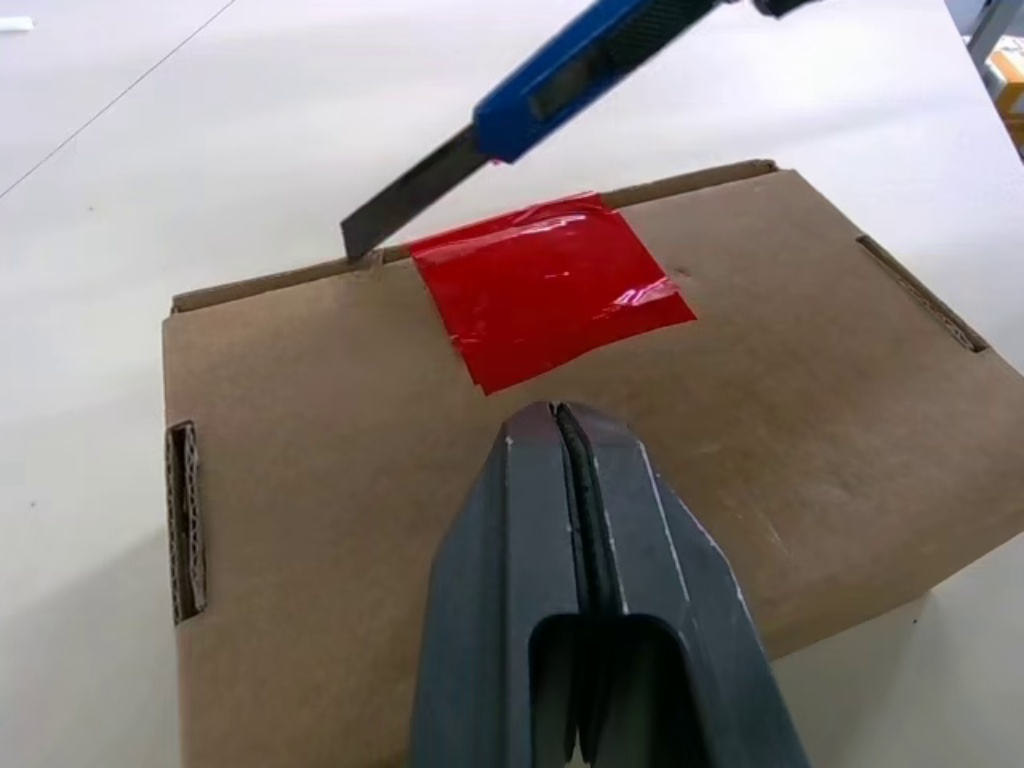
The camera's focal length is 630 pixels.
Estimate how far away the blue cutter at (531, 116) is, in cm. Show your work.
True span: about 1.2 cm
Edge pixels: (505, 81), (546, 136)
Apparent span = sqrt((546 - 505)^2 + (136 - 81)^2) = 69 px
Distance = focal length * true span / apparent span = 630 * 1.2 / 69 = 11.0 cm
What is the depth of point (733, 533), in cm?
9.7
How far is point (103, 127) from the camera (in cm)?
27.5
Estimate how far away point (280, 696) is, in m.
0.083
